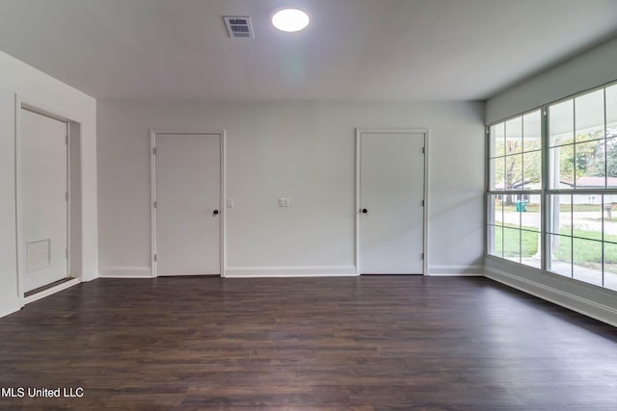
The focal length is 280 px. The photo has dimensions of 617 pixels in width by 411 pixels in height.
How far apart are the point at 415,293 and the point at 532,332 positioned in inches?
45.1

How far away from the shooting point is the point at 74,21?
214 centimetres

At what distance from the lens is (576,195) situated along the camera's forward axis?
2877 millimetres

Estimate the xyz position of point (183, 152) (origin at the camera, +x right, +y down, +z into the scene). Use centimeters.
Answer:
(-175, -74, 396)

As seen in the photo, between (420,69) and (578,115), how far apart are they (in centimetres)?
162

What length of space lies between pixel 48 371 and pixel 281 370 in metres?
1.51

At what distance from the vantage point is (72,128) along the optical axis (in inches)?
144

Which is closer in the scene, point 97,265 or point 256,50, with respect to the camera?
point 256,50

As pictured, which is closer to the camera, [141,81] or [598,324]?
[598,324]

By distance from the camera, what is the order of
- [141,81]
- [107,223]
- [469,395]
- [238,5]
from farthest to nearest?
[107,223], [141,81], [238,5], [469,395]

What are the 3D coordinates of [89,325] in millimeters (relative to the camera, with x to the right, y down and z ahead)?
(-1917, 1054, 2475)

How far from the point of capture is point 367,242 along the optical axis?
4.07 m

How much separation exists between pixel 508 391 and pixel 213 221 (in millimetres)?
3526

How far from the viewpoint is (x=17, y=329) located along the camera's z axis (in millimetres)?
2385

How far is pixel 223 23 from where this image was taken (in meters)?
2.17

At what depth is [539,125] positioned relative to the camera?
10.8ft

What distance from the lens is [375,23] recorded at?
217cm

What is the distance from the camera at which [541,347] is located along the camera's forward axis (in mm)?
2127

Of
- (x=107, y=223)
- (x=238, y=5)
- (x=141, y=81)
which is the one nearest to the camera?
(x=238, y=5)

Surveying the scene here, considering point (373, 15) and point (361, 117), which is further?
point (361, 117)

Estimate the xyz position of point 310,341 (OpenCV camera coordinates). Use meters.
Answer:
(0.02, 1.06, 2.20)

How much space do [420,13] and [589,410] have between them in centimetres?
265

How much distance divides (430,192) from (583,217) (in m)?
1.63
